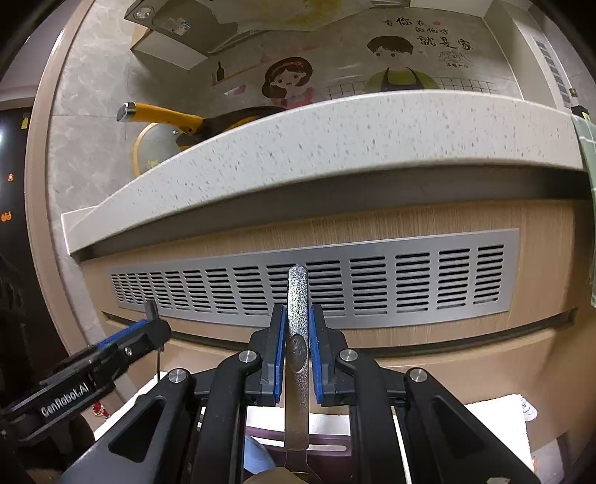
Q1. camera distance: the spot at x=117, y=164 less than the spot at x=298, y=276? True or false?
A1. False

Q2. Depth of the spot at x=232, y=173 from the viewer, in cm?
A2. 16.9

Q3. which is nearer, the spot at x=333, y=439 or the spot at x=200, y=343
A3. spot at x=333, y=439

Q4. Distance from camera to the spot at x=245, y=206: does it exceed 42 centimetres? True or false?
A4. False

